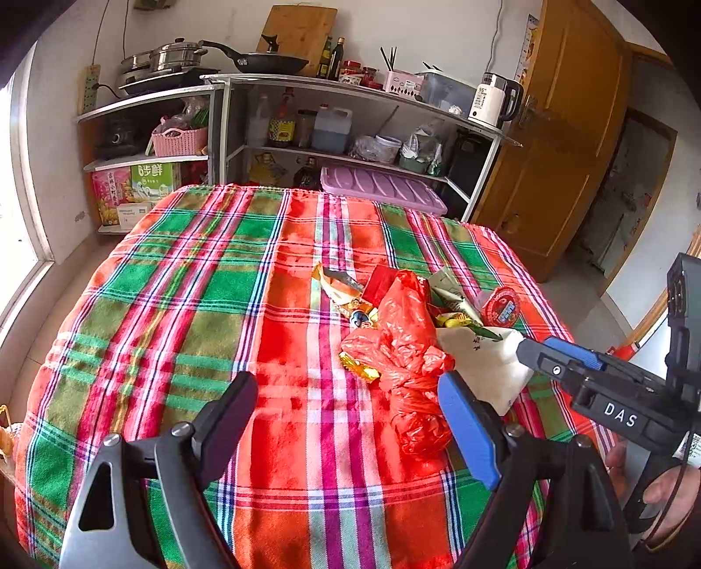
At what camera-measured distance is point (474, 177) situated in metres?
1.015

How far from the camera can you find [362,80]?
0.875m

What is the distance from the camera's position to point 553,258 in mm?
1326

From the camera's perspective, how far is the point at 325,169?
107.7cm

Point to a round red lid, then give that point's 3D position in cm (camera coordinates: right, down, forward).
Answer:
[502,307], at (15.0, 0.6, 22.9)

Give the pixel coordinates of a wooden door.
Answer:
[565,145]

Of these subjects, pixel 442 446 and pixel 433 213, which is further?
pixel 433 213

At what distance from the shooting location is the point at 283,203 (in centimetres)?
34.9

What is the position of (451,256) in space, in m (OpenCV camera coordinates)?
(0.142, -0.061, 0.345)

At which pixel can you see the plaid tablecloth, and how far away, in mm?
(184, 315), 187 mm

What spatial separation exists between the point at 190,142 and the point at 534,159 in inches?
56.83

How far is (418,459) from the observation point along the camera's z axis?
0.147 m

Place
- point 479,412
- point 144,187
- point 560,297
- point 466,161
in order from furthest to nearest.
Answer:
point 560,297
point 466,161
point 144,187
point 479,412

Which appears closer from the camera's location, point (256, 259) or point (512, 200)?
point (256, 259)

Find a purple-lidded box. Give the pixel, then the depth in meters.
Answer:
[381,193], 1.000 meters

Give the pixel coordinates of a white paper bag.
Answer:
(486, 368)

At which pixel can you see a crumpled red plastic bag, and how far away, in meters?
(403,346), 0.150 meters

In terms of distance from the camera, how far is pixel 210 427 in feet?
0.227

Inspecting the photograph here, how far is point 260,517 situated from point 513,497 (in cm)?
12.6

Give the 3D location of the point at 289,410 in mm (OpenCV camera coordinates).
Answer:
(-35, 69, 157)

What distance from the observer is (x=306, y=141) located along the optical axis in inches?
41.38

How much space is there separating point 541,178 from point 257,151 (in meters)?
1.384

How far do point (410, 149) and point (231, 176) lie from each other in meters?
0.802
